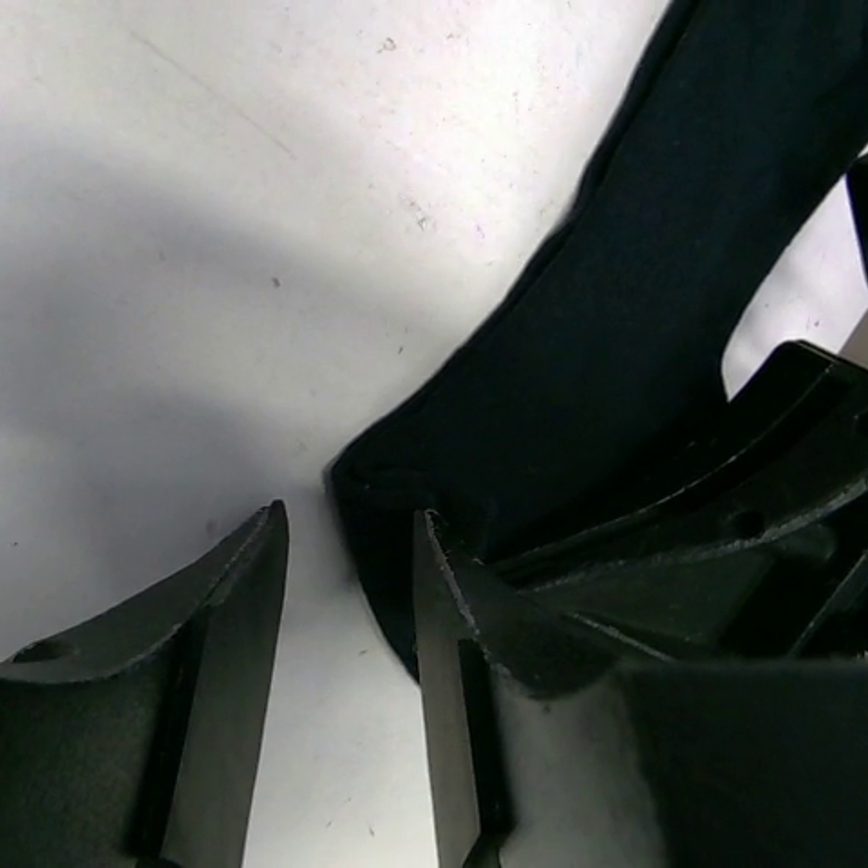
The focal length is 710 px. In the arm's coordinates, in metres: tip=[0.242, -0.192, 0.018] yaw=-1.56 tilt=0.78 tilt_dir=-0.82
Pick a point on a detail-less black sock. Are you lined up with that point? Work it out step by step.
Detail-less black sock: pixel (756, 100)
Going straight down, the gripper lands at: (316, 501)
Offset right in the image ~ 0.133 m
Offset up in the image ~ 0.087 m
Image right, in the arm's axes = (cos(yaw), sin(yaw)) = (cos(-1.56), sin(-1.56)) = (0.011, -1.000)
Image up, in the arm's axes = (-sin(yaw), cos(yaw)) = (1.000, 0.011)
Move = offset right * image right + offset up * image up = 0.133 * (0.011, -1.000) + 0.087 * (1.000, 0.011) = (0.088, -0.132) m
Target = tip + move = (0.242, -0.192) + (0.088, -0.132) = (0.330, -0.324) m
Length of the move = sqrt(0.088**2 + (-0.132)**2) = 0.159 m
Lined up (within 0.02 m)? 0.159 >= 0.02, so no
